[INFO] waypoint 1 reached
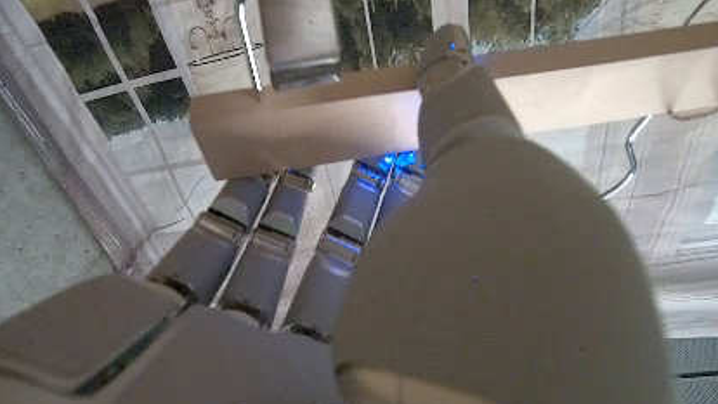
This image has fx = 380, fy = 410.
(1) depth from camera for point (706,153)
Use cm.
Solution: 56.5
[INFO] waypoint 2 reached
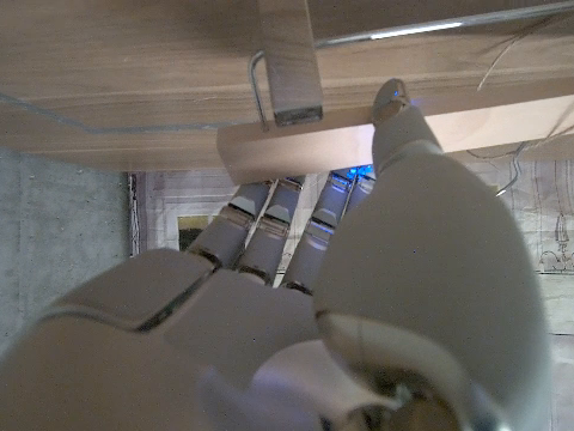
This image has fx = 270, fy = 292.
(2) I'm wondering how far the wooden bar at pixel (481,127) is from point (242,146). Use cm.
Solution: 12.6
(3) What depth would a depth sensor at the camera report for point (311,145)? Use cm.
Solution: 12.8
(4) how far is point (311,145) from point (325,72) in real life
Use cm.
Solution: 12.4
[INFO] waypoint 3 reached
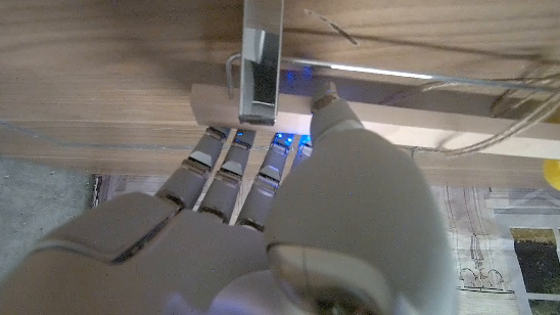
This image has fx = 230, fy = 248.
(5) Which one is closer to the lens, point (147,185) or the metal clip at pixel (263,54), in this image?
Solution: metal clip at pixel (263,54)
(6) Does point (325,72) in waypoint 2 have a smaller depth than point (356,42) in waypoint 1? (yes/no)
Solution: yes
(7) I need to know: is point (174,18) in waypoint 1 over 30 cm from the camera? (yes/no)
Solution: yes
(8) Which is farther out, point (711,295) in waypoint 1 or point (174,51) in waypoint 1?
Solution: point (711,295) in waypoint 1
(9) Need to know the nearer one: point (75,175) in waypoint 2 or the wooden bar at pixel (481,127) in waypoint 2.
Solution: wooden bar at pixel (481,127) in waypoint 2
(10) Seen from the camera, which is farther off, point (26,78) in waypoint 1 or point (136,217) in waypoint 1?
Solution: point (136,217) in waypoint 1
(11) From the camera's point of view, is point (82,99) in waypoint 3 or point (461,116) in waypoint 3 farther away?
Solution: point (82,99) in waypoint 3
